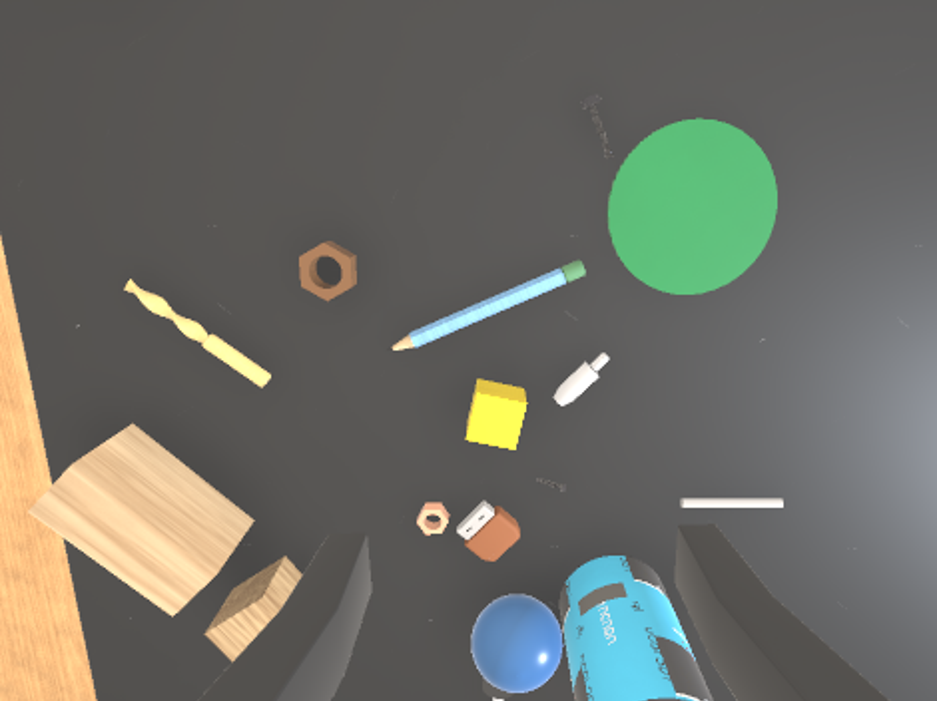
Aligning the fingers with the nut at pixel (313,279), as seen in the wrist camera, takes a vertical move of 4.3 cm up.
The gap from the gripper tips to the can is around 17.9 cm.
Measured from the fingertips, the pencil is 19.9 cm away.
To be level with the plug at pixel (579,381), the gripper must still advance 19.6 cm.
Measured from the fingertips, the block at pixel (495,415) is 18.1 cm away.
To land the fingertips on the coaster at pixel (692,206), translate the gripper 9.5 cm to the right, 8.0 cm up and 20.2 cm forward.
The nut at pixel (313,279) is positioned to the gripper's left.
